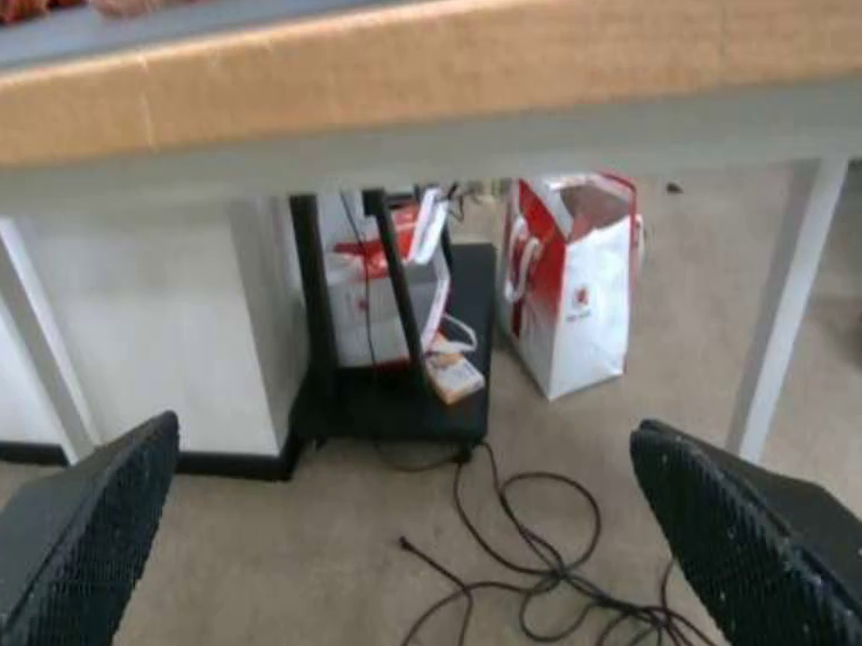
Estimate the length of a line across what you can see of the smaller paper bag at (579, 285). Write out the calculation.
Actual span ≈ 28.7 cm
Edge pixels: (499, 281), (633, 289)
Span in the image = sqrt((633 - 499)^2 + (289 - 281)^2) = 134 px
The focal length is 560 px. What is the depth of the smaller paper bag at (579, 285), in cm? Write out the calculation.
Distance = focal length * actual span / span in the image = 560 * 28.7 / 134 = 119.9 cm
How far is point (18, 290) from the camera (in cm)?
101.3
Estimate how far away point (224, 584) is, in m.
1.010
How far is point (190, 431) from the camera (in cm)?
118.1
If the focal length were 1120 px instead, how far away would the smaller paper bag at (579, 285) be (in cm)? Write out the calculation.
Distance = focal length * actual span / span in the image = 1120 * 28.7 / 134 = 239.9 cm
